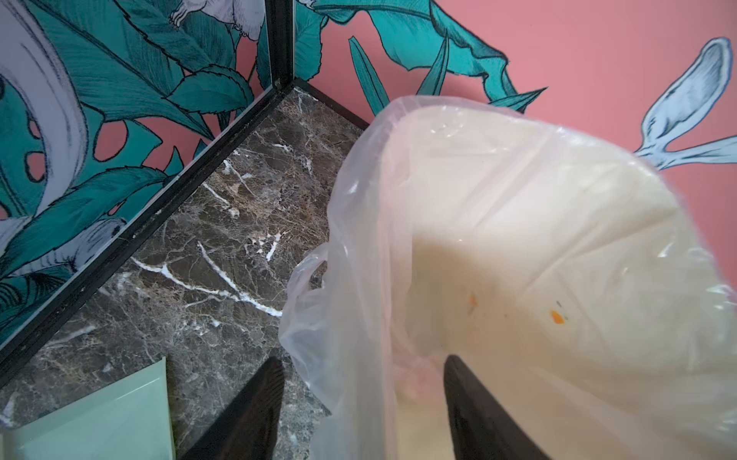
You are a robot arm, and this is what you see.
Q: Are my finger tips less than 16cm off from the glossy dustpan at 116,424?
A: No
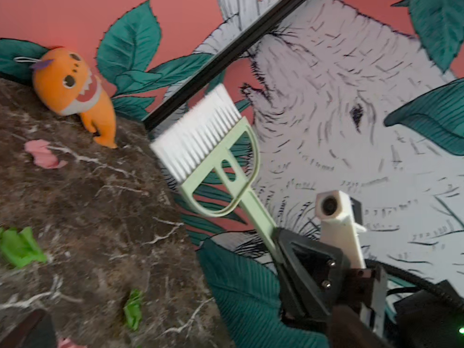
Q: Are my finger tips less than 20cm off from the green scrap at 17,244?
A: No
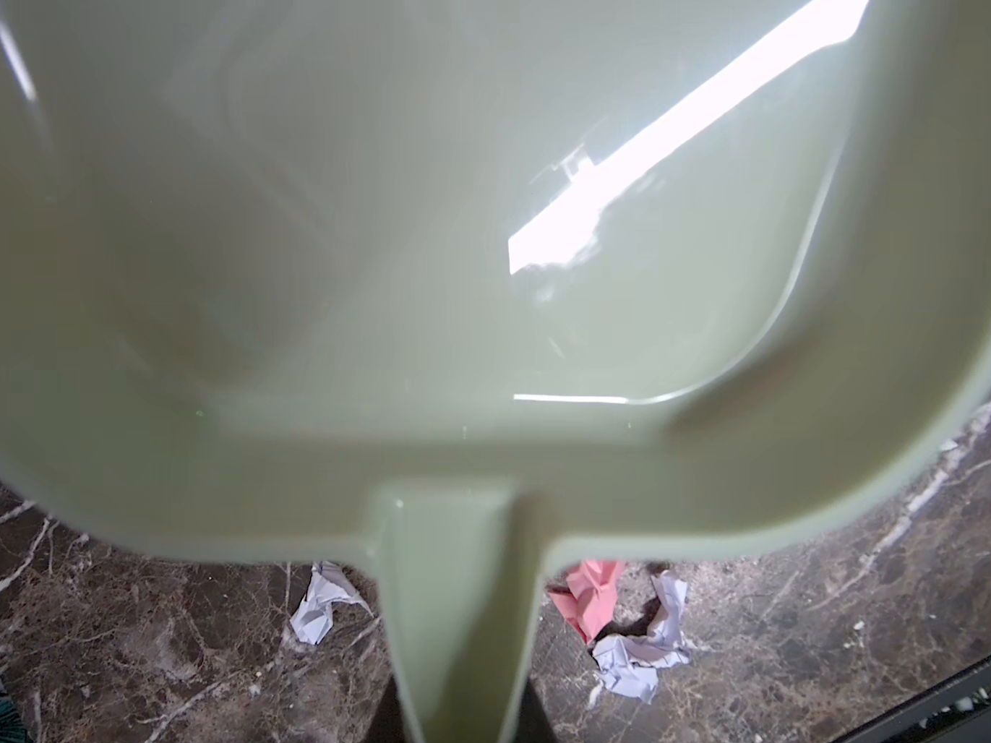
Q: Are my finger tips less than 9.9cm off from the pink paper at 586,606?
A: No
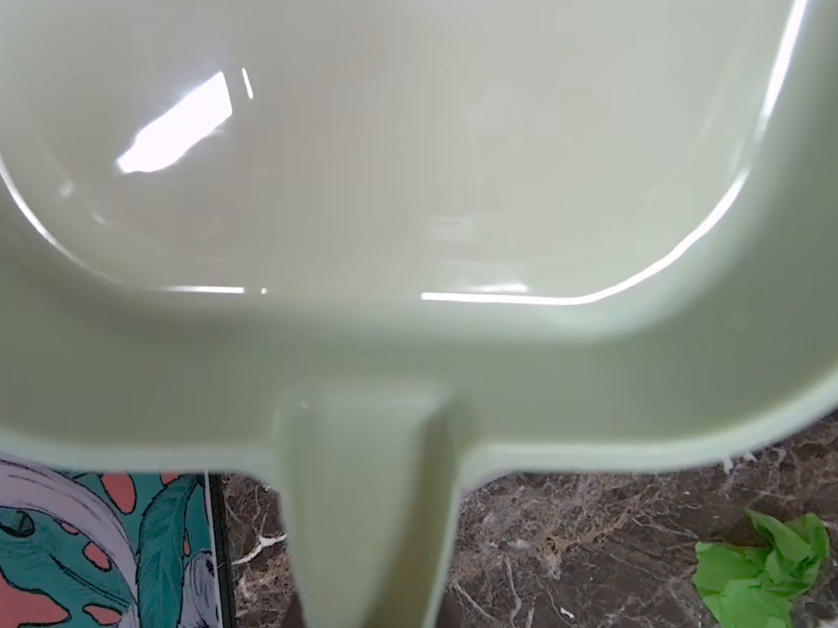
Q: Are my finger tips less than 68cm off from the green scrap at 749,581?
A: Yes
